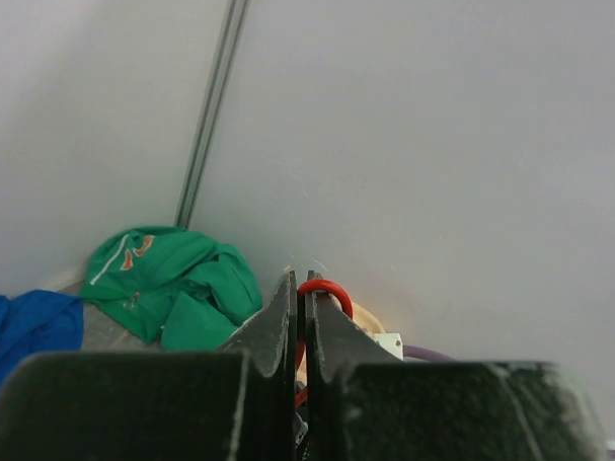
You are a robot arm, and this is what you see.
Question: What's the z-distance of the spot at pixel x=130, y=103 from the camera?
Answer: About 673 mm

Question: Now determine: the spot at pixel x=565, y=147 or the spot at pixel x=182, y=128, which is farther from the camera?
Answer: The spot at pixel x=182, y=128

Question: Looking at this photo, is the spot at pixel x=415, y=348 farther from the camera than the spot at pixel x=467, y=256? (yes/no)
Answer: Yes

Question: Based on this photo, what's the distance between the spot at pixel x=415, y=348 and the spot at pixel x=130, y=103?
Answer: About 695 mm

Question: I want to know how far the spot at pixel x=316, y=164 is from the camera.
Answer: About 769 mm

Question: Tell me the distance from the camera to the spot at pixel x=85, y=312.
Answer: About 731 mm

